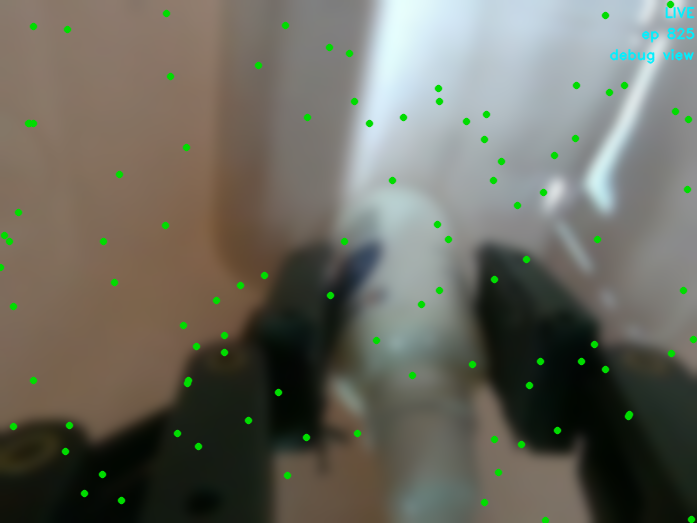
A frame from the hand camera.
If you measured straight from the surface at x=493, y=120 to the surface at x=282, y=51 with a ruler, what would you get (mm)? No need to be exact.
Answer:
54 millimeters
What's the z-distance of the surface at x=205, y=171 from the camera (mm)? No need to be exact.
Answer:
130 millimeters
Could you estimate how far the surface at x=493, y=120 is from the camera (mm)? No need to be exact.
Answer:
116 millimeters
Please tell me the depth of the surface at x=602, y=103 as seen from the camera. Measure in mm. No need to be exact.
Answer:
111 millimeters
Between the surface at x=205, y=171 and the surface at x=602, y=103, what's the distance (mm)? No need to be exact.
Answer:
102 millimeters
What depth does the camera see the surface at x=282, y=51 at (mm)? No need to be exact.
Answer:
113 millimeters
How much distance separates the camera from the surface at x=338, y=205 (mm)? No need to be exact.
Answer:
130 millimeters
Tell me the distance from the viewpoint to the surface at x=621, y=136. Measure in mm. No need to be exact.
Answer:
114 millimeters
